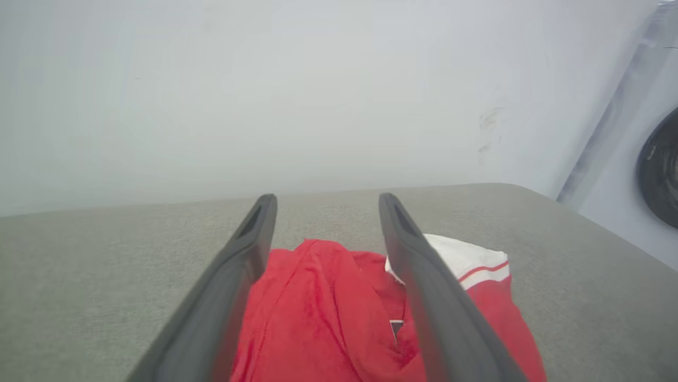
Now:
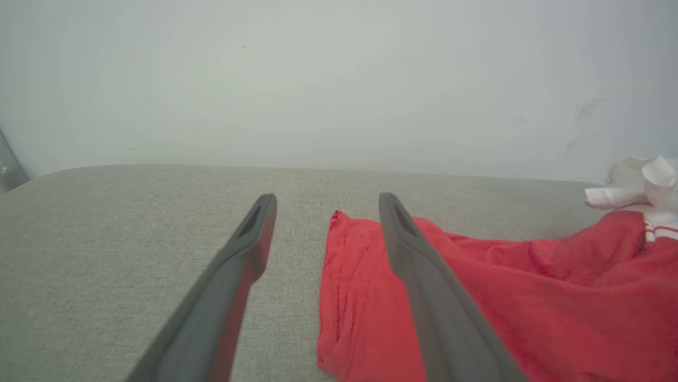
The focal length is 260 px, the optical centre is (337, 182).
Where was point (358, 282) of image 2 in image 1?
[260, 320]
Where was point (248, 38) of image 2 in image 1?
[156, 68]
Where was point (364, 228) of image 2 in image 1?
[274, 260]
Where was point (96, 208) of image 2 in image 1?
out of view
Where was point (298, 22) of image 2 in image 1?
[209, 51]
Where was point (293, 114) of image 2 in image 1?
[215, 142]
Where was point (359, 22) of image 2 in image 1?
[272, 50]
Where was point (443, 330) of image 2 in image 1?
on the gripper
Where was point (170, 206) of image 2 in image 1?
[64, 260]
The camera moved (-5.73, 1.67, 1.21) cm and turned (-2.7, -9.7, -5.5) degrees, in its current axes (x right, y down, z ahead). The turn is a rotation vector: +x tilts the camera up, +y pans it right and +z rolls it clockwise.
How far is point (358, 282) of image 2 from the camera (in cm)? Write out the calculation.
Match in image 1: (260, 320)
Lens distortion: small
Without the rotation = (260, 320) rotated by (2.7, 9.7, 5.5) degrees = (296, 294)
Disparity in x = 296 − 358 = -62 px
Pixels from centre = 296 − 337 = -41 px
Depth = (focal length × move right − pixels from centre × move ahead) / disparity = (260 × (-5.73) − (-41) × 1.21) / (-62) = (-1489.8 − (-49.61)) / (-62) = -1440.19 / (-62) = 23.2 cm
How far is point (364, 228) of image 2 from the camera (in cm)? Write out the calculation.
Match in image 1: (274, 260)
Lens distortion: small
Without the rotation = (274, 260) rotated by (2.7, 9.7, 5.5) degrees = (313, 241)
Disparity in x = 313 − 364 = -51 px
Pixels from centre = 313 − 337 = -24 px
Depth = (focal length × move right − pixels from centre × move ahead) / disparity = (260 × (-5.73) − (-24) × 1.21) / (-51) = (-1489.8 − (-29.04)) / (-51) = -1460.76 / (-51) = 28.6 cm
